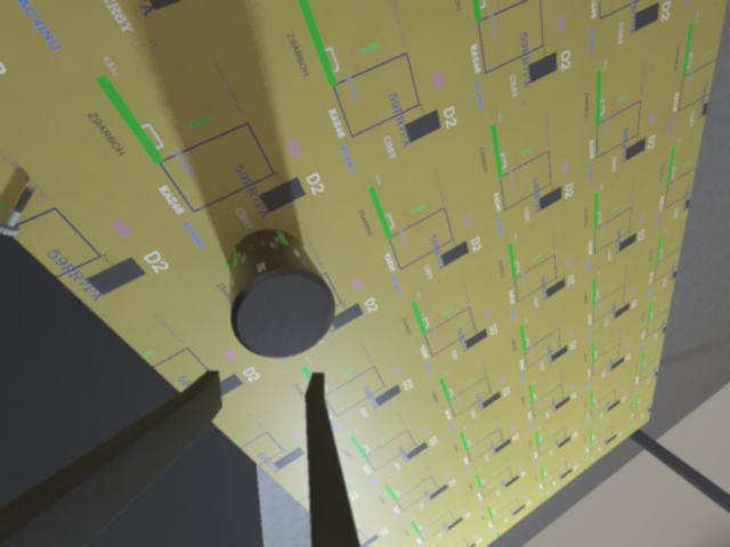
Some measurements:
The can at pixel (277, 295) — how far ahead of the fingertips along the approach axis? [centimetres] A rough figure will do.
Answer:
8 centimetres
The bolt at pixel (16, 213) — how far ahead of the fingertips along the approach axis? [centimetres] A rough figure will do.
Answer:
10 centimetres
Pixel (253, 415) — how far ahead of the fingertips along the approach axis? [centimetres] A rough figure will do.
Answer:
21 centimetres
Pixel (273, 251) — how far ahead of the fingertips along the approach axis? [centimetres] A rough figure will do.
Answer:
12 centimetres
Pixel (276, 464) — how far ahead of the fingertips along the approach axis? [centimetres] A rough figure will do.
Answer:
24 centimetres
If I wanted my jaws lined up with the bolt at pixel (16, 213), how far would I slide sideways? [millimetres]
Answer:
207 millimetres to the left
